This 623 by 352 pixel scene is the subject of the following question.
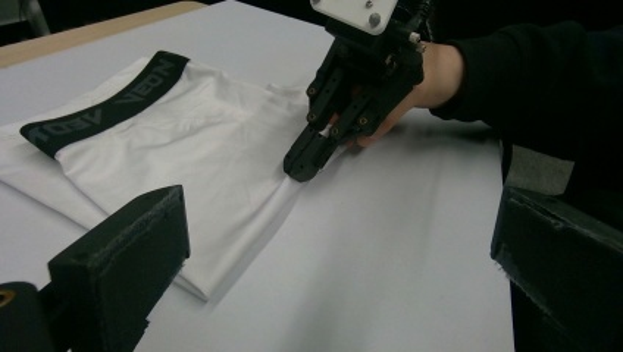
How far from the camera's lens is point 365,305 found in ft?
0.641

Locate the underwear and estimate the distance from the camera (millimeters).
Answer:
(191, 140), 274 millimeters

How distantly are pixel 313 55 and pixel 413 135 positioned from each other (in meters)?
0.205

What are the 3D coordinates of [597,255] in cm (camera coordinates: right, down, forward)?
(5.4, 1.5, 6.0)

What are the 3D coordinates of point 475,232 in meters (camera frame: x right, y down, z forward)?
(0.131, 0.045, 0.255)

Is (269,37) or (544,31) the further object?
(269,37)

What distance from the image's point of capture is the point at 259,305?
18.5cm

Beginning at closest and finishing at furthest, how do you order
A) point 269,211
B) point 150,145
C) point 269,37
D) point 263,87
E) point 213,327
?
1. point 213,327
2. point 269,211
3. point 150,145
4. point 263,87
5. point 269,37

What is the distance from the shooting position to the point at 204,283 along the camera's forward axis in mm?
185

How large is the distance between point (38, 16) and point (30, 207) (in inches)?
66.96

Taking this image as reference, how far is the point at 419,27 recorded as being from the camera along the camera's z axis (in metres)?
0.217

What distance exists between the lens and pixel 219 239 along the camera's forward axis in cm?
20.9

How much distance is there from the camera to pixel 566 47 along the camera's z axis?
286 mm

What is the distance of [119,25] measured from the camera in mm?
499

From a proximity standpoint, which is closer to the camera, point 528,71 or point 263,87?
point 528,71

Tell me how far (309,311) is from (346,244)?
5.7 cm

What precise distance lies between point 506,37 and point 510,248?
0.934ft

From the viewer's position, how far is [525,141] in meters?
0.360
